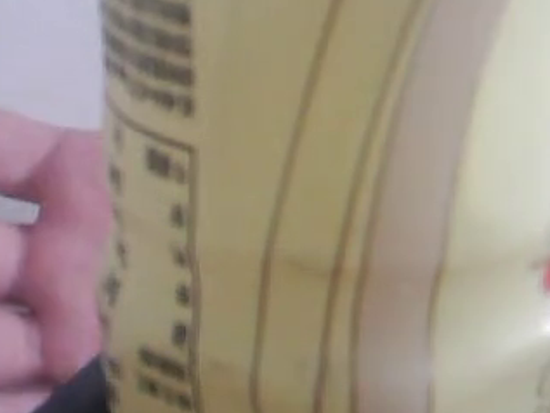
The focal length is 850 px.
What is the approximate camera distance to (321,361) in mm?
69

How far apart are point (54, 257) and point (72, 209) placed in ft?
0.037

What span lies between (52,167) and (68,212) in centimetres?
1.1

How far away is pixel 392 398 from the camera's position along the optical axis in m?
0.070

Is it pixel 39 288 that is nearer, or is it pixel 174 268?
pixel 174 268

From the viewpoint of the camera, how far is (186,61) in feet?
0.211

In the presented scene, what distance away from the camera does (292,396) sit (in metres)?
0.070

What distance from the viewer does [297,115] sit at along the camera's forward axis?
0.208ft

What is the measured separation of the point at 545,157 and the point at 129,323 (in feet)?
0.127

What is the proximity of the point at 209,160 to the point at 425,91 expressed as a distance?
17 millimetres

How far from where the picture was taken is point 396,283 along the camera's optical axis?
0.067 meters

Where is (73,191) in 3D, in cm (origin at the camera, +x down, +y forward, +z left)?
(-0.3, 19.5, 4.4)

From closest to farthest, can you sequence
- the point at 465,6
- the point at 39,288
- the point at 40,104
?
the point at 465,6 < the point at 39,288 < the point at 40,104

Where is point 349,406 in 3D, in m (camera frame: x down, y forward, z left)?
(0.016, 0.070, -0.006)

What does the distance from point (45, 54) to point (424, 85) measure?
10.49 inches

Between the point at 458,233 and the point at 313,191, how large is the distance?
1.2 centimetres

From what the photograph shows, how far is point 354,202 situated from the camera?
0.065 meters

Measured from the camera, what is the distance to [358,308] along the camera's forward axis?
0.222 feet

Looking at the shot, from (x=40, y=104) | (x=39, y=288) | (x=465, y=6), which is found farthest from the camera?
(x=40, y=104)

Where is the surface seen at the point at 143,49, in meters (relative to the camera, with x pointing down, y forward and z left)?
(-0.012, 0.067, 0.010)

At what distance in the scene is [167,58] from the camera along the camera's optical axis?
65 mm

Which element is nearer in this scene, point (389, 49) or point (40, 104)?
point (389, 49)

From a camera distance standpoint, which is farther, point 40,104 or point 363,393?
point 40,104
